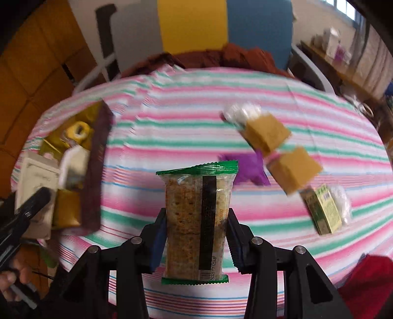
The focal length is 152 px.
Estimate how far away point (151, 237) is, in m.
0.076
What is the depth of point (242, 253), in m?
0.067
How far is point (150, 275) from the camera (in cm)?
16.3
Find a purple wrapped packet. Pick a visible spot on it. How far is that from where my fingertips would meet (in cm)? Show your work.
Where the fingertips would meet: at (196, 213), depth ≈ 12.9 cm
Purple wrapped packet: at (247, 167), depth ≈ 19.0 cm
Ahead = object depth − fingertip depth = 19.0 − 12.9 = 6.1 cm
Right of the fingertips ≈ 6.8 cm
Down from the fingertips ≈ -4.3 cm
Straight-line distance = √(ahead² + right² + down²) = √(6.1² + 6.8² + (-4.3)²) = 10.1 cm
